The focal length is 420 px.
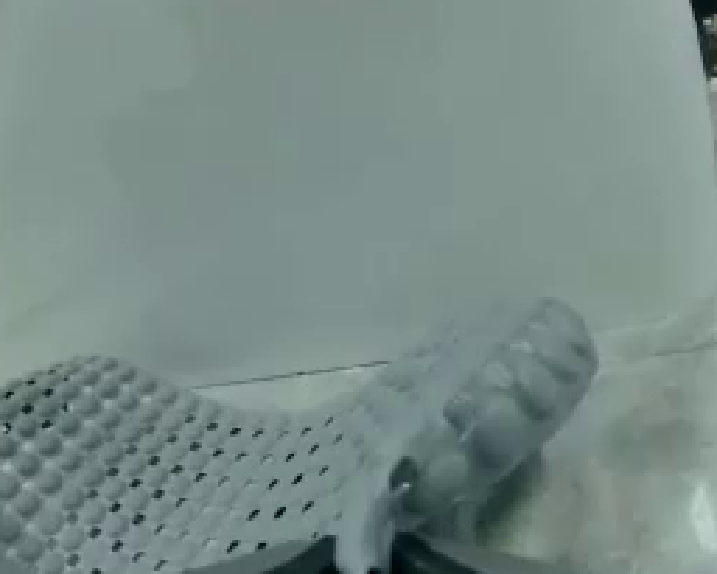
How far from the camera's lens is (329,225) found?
14.47 inches

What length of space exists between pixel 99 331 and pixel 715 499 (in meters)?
0.660

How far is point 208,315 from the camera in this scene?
17.98 inches

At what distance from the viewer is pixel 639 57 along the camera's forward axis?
0.244 metres

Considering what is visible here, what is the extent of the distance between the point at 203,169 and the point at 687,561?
448 millimetres

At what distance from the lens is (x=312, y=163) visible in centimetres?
34.7

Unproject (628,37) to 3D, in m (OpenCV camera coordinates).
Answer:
(0.183, -0.176, 0.241)

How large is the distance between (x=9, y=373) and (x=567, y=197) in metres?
0.946

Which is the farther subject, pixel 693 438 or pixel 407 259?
pixel 407 259

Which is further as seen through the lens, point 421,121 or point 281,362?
point 281,362

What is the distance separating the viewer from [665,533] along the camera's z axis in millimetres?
162

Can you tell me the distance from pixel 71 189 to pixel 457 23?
43.2cm

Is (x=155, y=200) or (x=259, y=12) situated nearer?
(x=259, y=12)

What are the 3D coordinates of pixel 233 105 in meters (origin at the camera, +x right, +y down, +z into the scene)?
(-0.105, -0.155, 0.340)

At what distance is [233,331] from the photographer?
18.03 inches

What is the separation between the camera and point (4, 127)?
41.7 centimetres

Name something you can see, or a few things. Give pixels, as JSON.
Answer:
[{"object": "mat", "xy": [110, 455]}]

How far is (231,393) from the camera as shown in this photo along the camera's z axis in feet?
1.609
